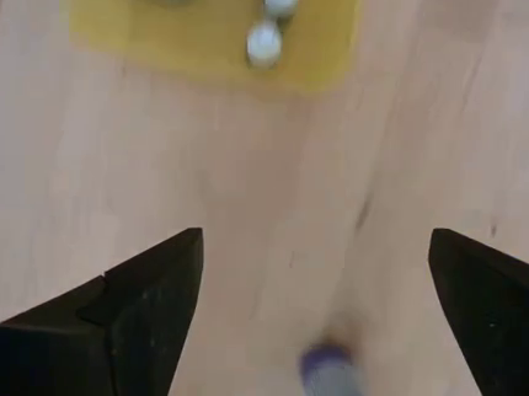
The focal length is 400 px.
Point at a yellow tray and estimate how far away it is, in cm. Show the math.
Position in the image: (185, 38)
Opposite edges: (70, 22), (354, 22)
Span in the image = 354 - 70 = 284 px
True span ~ 16.3 cm
Depth = focal length * true span / span in the image = 400 * 16.3 / 284 = 23.0 cm
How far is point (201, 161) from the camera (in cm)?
23.6
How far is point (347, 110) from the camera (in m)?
0.243
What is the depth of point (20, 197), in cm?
22.5
